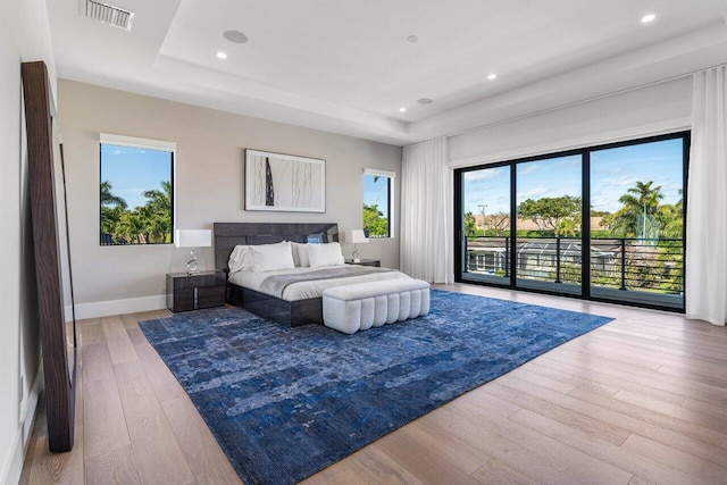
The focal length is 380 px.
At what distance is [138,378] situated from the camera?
105 inches

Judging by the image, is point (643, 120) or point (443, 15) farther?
point (643, 120)

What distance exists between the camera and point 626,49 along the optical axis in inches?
159

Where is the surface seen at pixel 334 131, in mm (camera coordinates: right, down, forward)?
(-504, -1936, 6555)

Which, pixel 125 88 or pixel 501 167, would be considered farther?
pixel 501 167

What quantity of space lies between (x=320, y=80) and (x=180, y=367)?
3753 millimetres

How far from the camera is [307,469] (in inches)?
65.7

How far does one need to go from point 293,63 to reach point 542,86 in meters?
3.18

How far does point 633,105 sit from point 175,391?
5.82m

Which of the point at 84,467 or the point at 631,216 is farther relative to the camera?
the point at 631,216

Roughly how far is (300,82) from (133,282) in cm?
334

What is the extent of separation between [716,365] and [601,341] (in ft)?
2.62

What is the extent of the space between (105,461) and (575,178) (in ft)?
20.1

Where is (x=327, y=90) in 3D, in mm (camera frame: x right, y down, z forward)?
(-496, -2111, 5227)

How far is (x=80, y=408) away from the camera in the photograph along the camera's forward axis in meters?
2.22

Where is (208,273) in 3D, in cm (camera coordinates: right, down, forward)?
(-206, 41, 501)

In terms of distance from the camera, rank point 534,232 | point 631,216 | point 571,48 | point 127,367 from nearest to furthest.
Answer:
point 127,367
point 571,48
point 631,216
point 534,232

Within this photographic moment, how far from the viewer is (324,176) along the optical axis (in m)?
6.50

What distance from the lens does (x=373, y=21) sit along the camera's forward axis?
3.48 meters

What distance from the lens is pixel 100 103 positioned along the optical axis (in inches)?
177

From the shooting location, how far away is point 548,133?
18.4 ft

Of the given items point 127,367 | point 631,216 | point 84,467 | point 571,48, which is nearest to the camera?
point 84,467

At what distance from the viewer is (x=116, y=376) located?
2.70m
